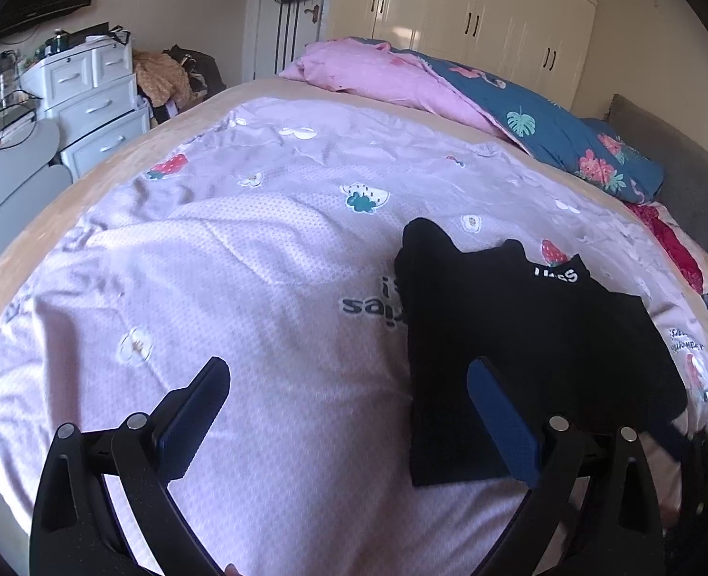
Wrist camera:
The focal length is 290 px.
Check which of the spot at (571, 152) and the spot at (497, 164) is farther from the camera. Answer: The spot at (571, 152)
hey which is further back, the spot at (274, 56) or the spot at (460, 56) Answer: The spot at (274, 56)
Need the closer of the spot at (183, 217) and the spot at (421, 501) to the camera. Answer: The spot at (421, 501)
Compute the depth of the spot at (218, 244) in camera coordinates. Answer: 10.0 in
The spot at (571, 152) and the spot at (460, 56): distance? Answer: 70.3 in
